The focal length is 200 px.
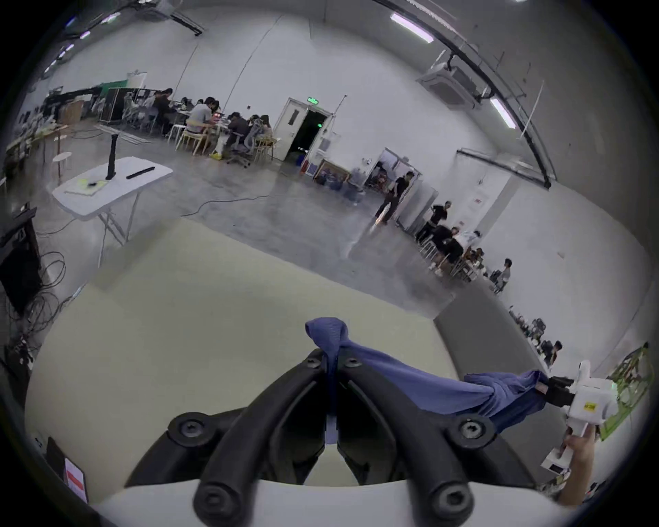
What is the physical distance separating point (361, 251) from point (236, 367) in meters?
2.756

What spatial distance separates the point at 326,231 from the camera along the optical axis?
120.73 inches

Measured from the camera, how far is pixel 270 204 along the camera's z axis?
2.807 metres

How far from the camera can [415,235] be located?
6319 millimetres

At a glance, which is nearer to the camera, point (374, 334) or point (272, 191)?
point (374, 334)

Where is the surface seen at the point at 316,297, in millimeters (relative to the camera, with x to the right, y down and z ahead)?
(-65, 172, 986)

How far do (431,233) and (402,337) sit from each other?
16.124ft

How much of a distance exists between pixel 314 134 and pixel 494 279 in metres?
7.542

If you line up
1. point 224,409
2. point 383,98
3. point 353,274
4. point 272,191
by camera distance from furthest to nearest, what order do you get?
point 383,98 → point 272,191 → point 353,274 → point 224,409

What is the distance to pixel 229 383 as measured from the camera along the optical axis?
472mm

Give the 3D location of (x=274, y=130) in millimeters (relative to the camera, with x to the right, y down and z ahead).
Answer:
(-1772, -4324, 5198)

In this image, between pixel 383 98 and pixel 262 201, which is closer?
pixel 262 201

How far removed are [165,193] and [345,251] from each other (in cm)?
255.4

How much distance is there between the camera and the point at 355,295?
116.8 centimetres

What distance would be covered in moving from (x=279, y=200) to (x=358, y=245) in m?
1.533

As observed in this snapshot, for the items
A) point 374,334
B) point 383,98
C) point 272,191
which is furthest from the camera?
point 383,98

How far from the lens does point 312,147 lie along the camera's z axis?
18.070 ft

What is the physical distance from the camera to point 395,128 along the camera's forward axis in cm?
521.5

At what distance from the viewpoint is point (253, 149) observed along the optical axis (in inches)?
141.03

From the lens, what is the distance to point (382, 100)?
4.638 m

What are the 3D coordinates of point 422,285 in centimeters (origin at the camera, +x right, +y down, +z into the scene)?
(170.1, 40.0, 333.3)

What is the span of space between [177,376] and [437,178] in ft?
26.616

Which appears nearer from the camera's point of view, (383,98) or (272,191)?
(272,191)
